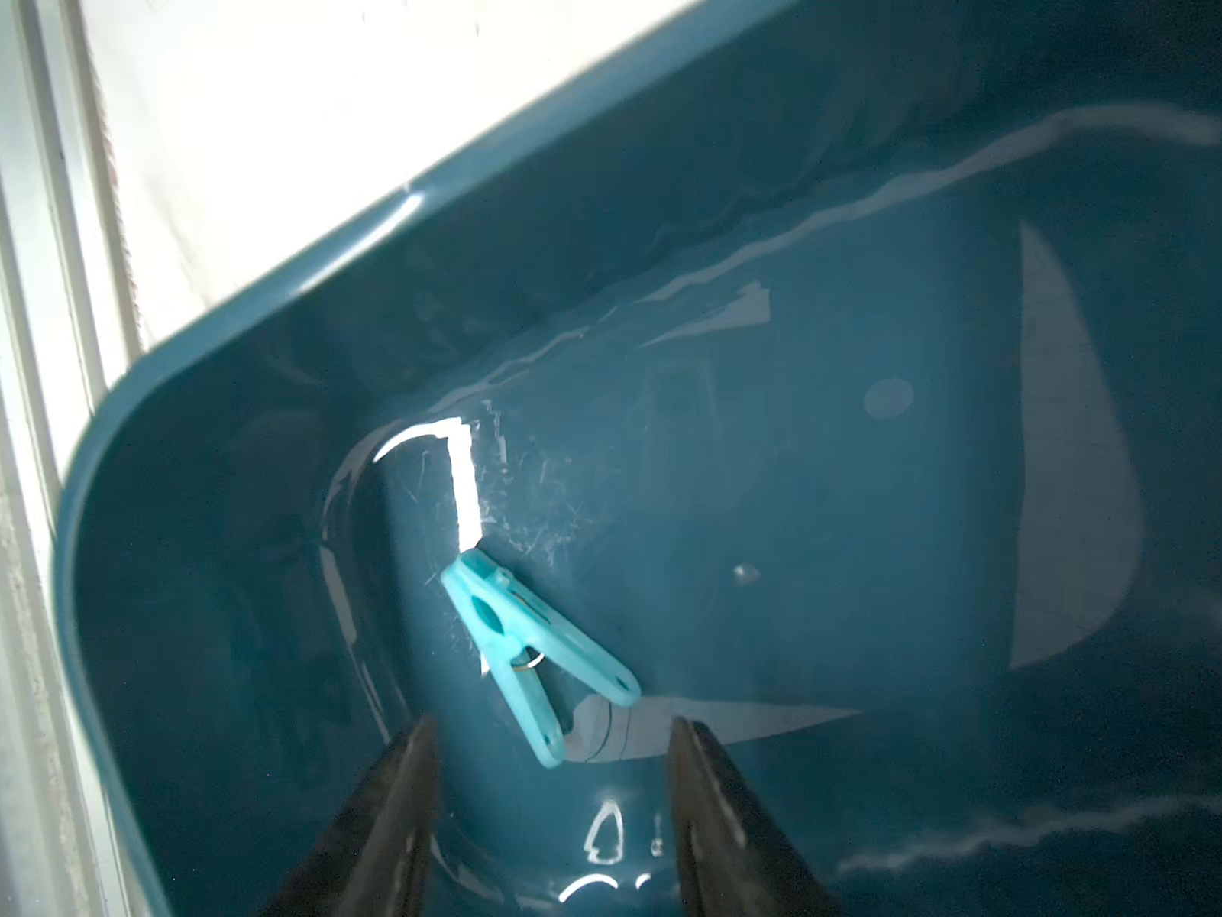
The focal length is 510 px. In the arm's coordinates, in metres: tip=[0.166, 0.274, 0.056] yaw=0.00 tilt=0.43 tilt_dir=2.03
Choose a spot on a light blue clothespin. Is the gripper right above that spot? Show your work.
Light blue clothespin: at (508, 619)
Spot straight below the gripper: (586, 661)
Error right in the image ≈ -0.020 m
Error up in the image ≈ 0.010 m
Image right, in the arm's axes = (cos(yaw), sin(yaw)) = (cos(0.00), sin(0.00)) = (1.000, 0.000)
Image up, in the arm's axes = (-sin(yaw), cos(yaw)) = (0.000, 1.000)
Move = error right × image right + error up × image up = -0.020 × (1.000, 0.000) + 0.010 × (0.000, 1.000) = (-0.020, 0.010) m
New position = tip + move = (0.166, 0.274) + (-0.020, 0.010) = (0.146, 0.284) m
Length of the move = √((-0.020)² + 0.010²) = 0.022 m
Lined up (within 0.02 m)? 0.022 ≥ 0.02, so no
